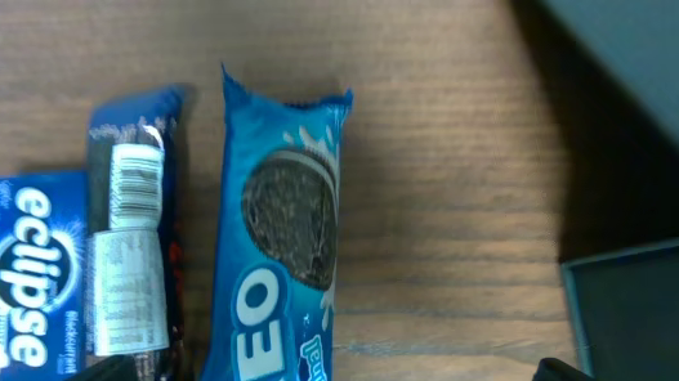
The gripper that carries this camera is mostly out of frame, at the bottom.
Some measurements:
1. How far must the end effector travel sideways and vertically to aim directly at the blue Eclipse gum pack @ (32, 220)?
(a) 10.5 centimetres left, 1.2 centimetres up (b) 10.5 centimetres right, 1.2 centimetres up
a
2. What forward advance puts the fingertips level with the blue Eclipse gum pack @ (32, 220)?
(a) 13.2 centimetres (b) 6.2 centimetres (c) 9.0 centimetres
b
